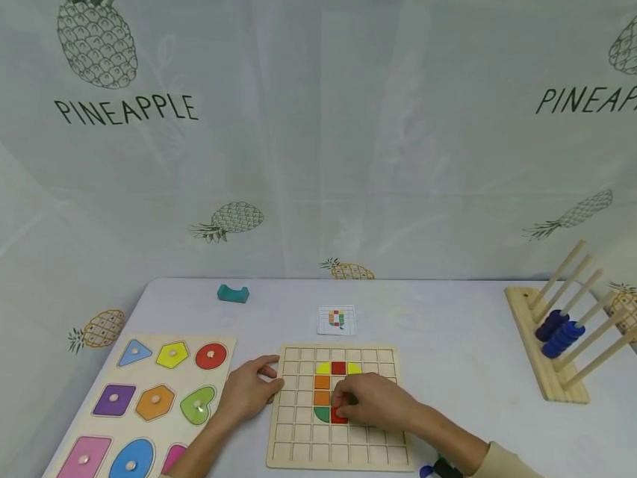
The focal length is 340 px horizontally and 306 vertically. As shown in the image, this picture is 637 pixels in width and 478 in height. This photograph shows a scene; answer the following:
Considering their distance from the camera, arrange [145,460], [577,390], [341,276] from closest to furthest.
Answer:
[145,460]
[577,390]
[341,276]

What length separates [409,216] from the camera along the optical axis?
1.994 feet

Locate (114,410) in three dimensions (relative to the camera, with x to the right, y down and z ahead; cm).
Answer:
(-34.4, 32.1, 55.8)

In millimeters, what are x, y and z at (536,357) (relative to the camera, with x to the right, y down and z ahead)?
(394, 239, 610)

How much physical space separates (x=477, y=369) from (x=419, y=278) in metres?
0.241

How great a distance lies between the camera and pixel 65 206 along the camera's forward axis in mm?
549

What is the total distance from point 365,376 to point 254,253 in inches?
13.40

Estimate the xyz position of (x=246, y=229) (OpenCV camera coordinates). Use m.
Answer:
(-0.138, -0.019, 0.645)

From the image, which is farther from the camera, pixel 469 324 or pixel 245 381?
pixel 469 324

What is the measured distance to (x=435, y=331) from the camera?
66.6 centimetres

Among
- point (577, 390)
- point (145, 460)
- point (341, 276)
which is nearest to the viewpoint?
point (145, 460)

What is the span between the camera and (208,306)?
726 mm

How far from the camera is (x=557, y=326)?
1.976 ft

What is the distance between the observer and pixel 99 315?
670mm

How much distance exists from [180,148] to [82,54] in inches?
6.07

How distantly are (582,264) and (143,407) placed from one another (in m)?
0.780

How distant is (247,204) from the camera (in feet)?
1.928

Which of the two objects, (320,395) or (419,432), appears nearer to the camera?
(419,432)

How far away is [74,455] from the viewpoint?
50.7 cm

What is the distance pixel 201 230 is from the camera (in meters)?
0.642

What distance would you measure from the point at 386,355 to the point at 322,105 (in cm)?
48.4

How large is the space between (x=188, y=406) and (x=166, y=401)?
0.134 ft

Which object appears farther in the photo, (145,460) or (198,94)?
(145,460)
